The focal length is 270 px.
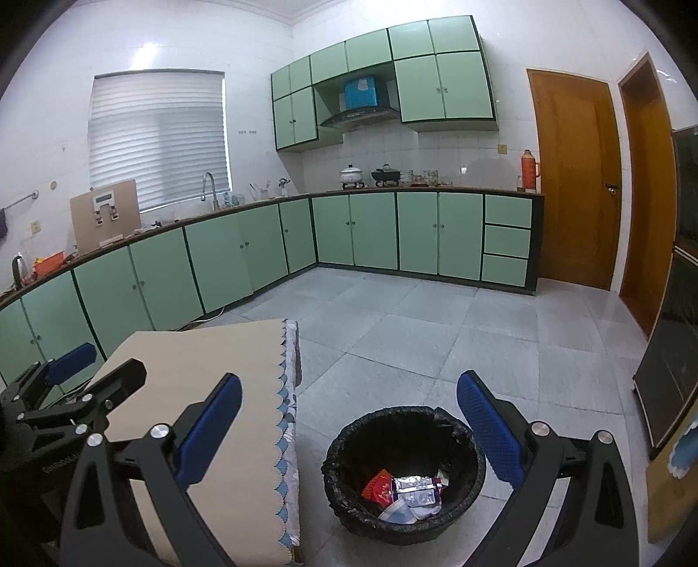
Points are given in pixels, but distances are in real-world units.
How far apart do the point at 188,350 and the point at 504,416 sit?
2.197ft

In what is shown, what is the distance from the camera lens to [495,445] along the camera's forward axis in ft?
0.253

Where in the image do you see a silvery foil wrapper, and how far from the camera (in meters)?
[415,484], 0.519 meters

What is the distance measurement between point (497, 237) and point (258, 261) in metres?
1.961

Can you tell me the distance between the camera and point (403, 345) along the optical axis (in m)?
1.391

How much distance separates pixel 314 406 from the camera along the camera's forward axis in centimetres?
103.7

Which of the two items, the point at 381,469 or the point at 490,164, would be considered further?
the point at 490,164

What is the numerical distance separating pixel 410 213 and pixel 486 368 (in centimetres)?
143.8

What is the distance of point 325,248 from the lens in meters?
2.760

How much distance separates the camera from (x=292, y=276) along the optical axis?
2648 millimetres

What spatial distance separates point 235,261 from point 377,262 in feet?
4.157

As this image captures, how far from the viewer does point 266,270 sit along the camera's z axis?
229.5cm

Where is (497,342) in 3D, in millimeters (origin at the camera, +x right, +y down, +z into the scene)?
(816, 254, 1306)

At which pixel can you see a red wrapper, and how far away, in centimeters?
(378, 486), 53.9 centimeters

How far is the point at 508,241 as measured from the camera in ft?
5.752

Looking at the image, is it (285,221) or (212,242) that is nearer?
(212,242)

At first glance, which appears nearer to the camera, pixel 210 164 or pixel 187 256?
pixel 187 256

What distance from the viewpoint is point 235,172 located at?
7.791 feet

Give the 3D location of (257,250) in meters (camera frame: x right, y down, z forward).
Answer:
(-0.793, -0.394, 2.178)
